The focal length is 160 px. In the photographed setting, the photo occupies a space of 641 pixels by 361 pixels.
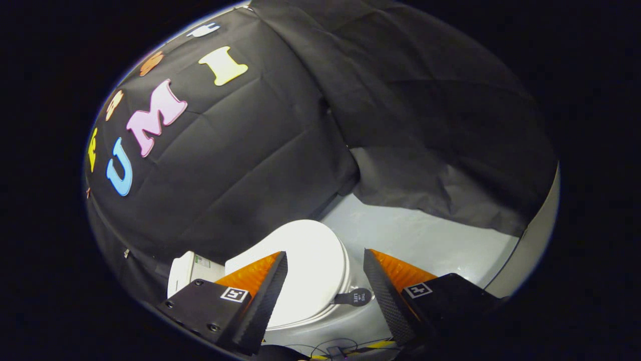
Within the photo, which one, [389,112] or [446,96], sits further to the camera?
[389,112]

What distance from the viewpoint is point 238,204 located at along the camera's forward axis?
71.6cm

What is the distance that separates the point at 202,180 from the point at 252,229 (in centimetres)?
39.9

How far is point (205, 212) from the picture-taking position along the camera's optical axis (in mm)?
646

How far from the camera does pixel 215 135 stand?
561 mm

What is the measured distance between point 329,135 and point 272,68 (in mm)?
513

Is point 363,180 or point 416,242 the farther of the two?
point 363,180

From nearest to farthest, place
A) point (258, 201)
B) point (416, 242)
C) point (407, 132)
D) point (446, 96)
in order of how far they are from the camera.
point (446, 96) < point (416, 242) < point (407, 132) < point (258, 201)

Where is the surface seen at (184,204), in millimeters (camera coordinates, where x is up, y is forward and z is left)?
(-100, 581, 688)

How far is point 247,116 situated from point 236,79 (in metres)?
0.23

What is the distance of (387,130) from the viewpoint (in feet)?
2.08

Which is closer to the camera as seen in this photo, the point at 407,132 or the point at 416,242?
the point at 416,242

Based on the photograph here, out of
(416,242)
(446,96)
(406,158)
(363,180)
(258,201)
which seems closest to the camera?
(446,96)

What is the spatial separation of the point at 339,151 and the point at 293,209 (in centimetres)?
44.3

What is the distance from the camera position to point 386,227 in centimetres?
62.4

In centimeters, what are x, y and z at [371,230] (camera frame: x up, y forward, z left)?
(-21.0, 64.7, -19.4)

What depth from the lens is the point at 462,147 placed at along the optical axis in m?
0.42

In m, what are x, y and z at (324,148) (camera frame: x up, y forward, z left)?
(0.231, 0.830, 0.004)

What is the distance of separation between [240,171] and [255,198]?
0.554 ft

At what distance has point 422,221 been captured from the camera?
55.4 cm

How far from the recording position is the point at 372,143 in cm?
75.4

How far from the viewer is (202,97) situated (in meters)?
0.46

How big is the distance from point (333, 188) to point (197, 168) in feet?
2.42
